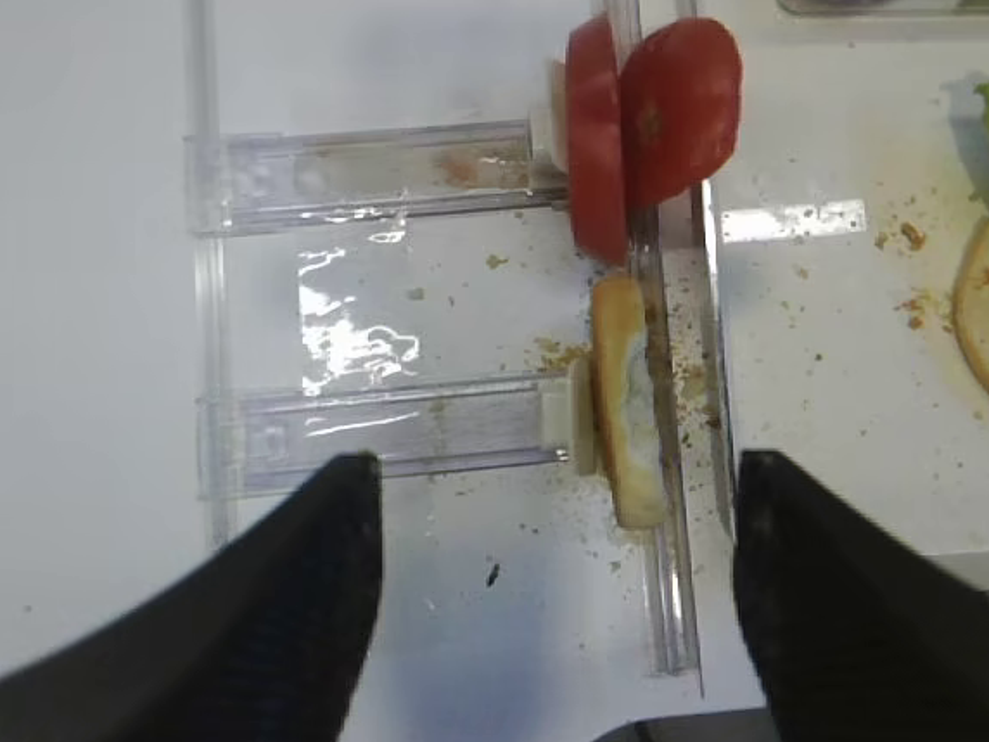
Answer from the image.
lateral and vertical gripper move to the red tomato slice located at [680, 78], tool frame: Right: 4 centimeters and up: 4 centimeters.
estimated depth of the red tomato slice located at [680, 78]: 28 centimeters.
